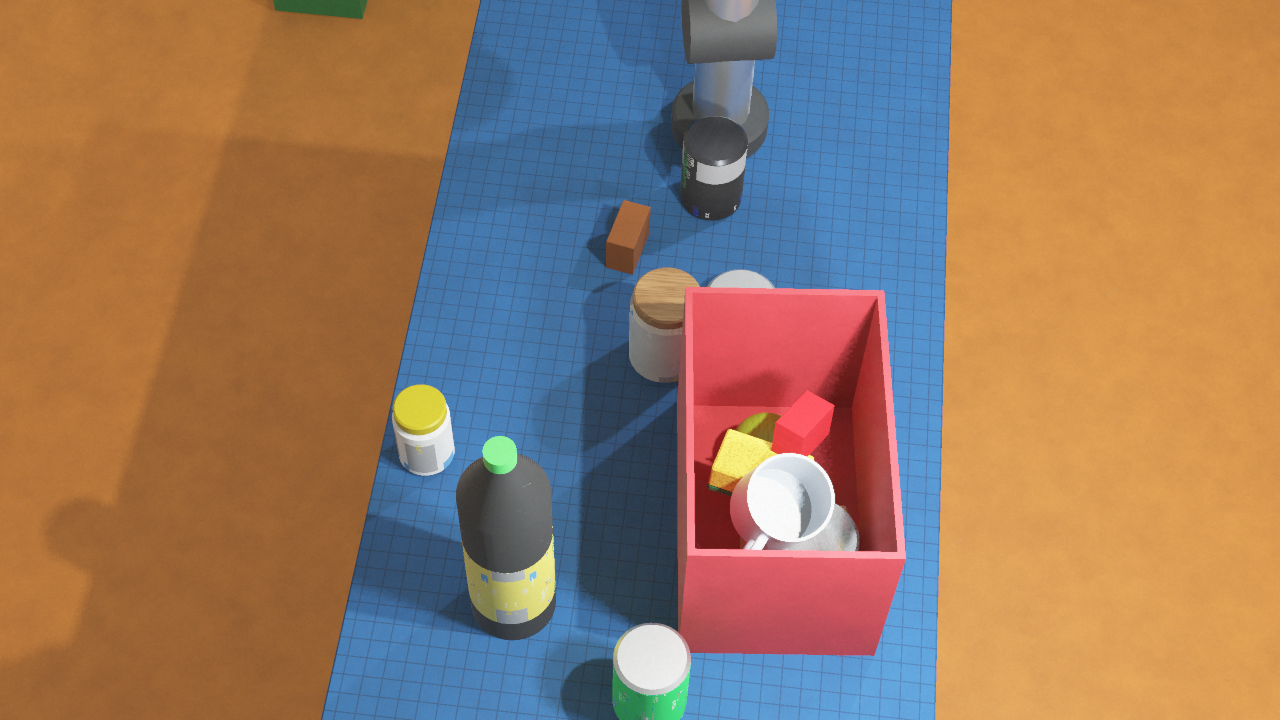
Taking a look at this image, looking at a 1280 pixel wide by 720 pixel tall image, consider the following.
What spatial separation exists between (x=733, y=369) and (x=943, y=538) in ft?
3.176

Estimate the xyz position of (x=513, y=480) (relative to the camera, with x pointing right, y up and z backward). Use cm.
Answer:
(-11.3, -10.8, -159.1)

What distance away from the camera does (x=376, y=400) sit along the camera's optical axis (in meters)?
2.870

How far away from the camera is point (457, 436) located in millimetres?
1940

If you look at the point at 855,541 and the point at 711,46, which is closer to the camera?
the point at 855,541

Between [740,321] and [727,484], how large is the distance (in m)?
0.173

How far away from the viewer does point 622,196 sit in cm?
212.4

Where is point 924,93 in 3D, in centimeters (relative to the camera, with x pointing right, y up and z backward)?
(35.6, 33.3, -222.2)

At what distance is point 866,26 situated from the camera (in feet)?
7.487

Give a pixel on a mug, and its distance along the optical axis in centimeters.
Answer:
(782, 502), 174.4 centimeters

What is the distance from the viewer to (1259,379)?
2.926 meters

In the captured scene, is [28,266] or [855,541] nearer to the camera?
[855,541]

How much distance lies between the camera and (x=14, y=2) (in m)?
3.325

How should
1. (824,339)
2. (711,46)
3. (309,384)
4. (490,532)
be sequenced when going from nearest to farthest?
(490,532)
(824,339)
(711,46)
(309,384)

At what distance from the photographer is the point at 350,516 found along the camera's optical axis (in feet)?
9.039

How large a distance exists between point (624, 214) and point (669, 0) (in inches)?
15.58

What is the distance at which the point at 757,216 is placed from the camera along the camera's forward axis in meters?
2.112

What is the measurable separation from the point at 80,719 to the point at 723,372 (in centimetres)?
122.4
